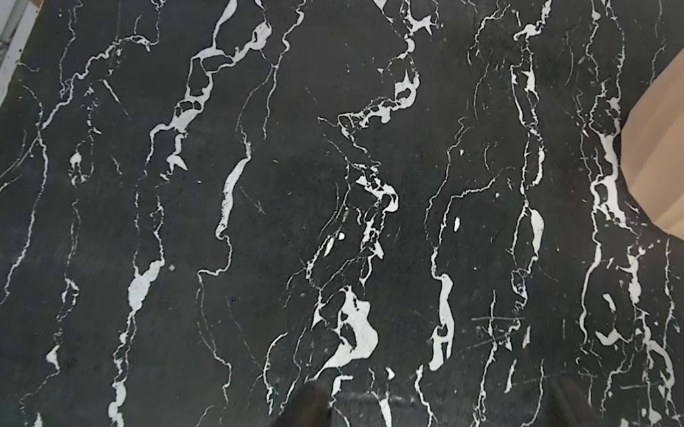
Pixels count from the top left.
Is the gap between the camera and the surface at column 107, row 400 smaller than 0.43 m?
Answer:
Yep.
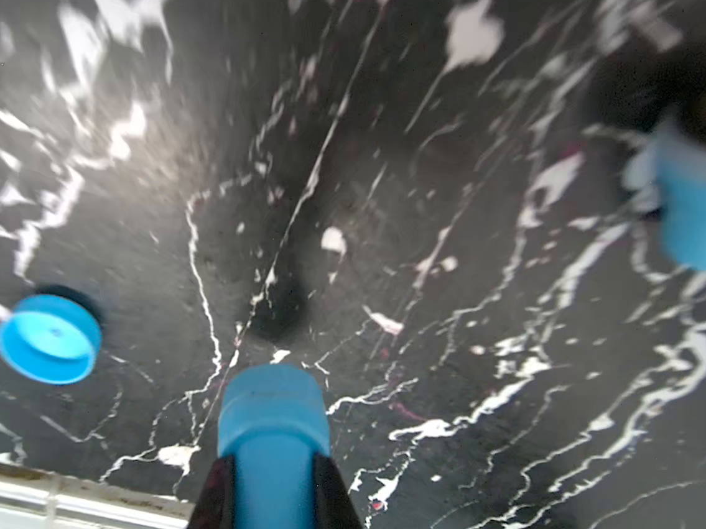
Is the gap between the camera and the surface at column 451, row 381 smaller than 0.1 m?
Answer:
Nope.
